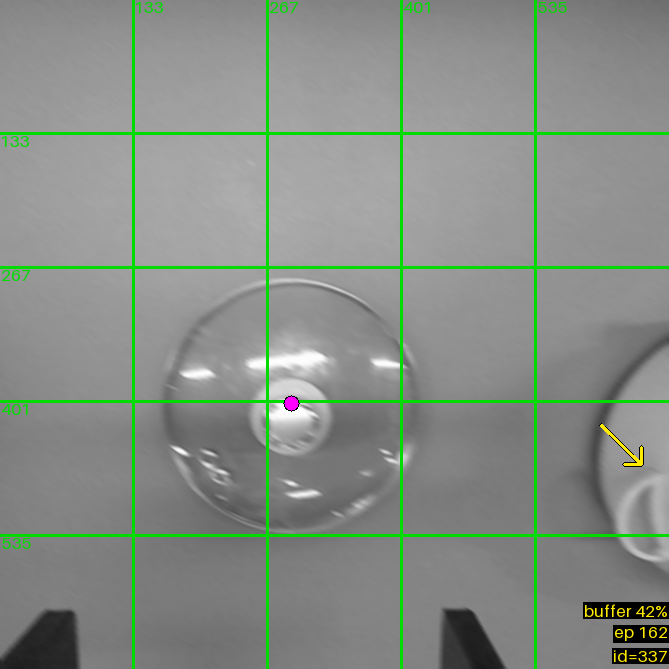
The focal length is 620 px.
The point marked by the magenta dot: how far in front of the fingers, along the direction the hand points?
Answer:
392 mm
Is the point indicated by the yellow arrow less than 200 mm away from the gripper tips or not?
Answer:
no
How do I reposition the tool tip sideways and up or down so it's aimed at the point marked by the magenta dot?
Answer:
2 mm right, then 16 mm up
